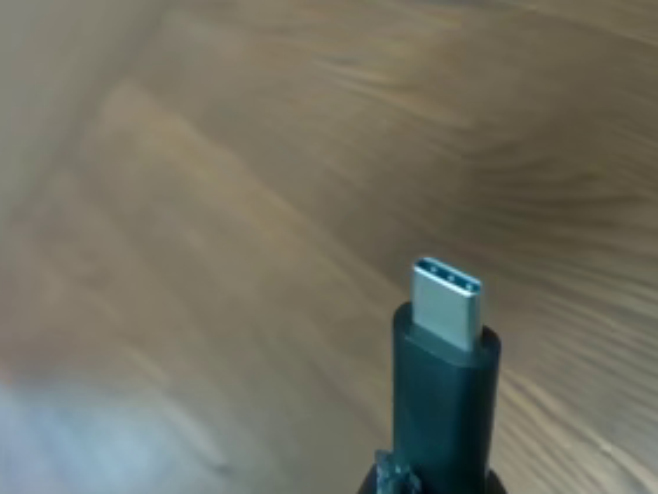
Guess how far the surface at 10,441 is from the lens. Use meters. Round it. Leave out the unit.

0.69

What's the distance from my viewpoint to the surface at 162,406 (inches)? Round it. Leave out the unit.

23

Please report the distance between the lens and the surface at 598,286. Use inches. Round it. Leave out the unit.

16

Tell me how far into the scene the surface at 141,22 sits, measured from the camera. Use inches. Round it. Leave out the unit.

32

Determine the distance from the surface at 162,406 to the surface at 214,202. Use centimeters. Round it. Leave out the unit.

17

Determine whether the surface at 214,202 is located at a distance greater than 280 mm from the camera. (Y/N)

Y

